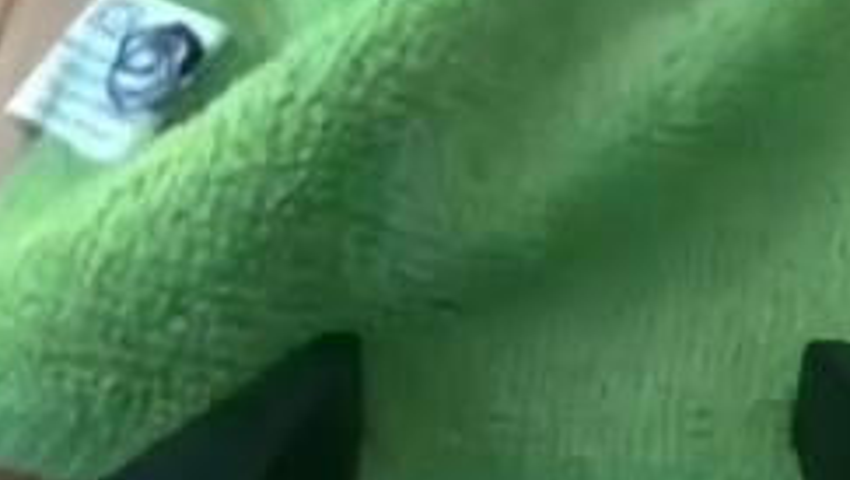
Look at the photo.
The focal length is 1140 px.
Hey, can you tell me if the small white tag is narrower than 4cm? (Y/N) Y
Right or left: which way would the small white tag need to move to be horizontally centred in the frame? Right
